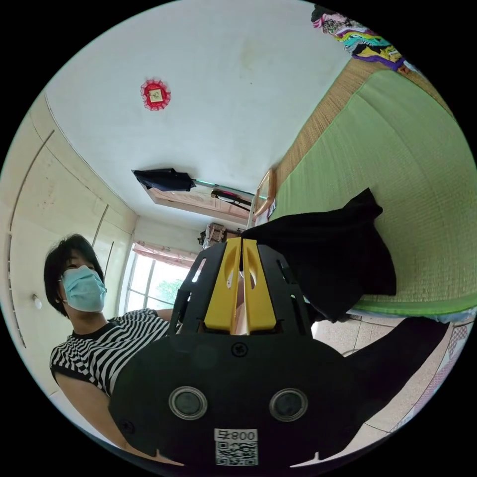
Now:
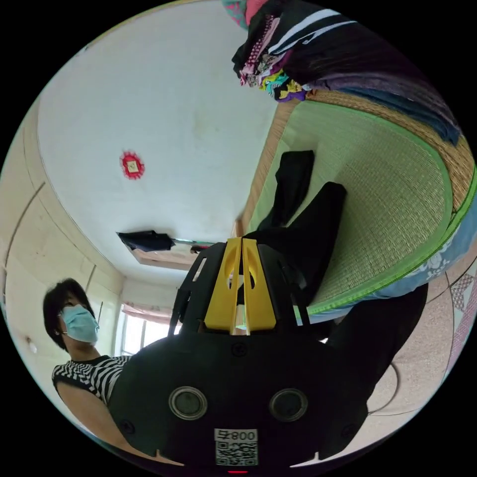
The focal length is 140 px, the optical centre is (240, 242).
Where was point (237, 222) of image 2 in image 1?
[271, 172]
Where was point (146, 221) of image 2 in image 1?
[166, 158]
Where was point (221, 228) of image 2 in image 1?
[250, 175]
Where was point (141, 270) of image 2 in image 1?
[156, 209]
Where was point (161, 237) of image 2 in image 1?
[180, 177]
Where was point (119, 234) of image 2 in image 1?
[134, 172]
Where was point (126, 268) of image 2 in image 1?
[141, 207]
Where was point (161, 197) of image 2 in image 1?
[186, 131]
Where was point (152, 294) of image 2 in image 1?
[165, 235]
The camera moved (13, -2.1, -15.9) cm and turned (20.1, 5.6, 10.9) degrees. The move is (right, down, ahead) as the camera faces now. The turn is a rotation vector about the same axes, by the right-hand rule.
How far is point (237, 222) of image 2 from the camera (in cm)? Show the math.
In image 1: (271, 172)
Lens distortion: too large to triangulate
Depth ≈ 179.7 cm
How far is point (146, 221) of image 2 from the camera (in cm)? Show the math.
In image 1: (166, 158)
Lens distortion: too large to triangulate
Depth ≈ 183.0 cm
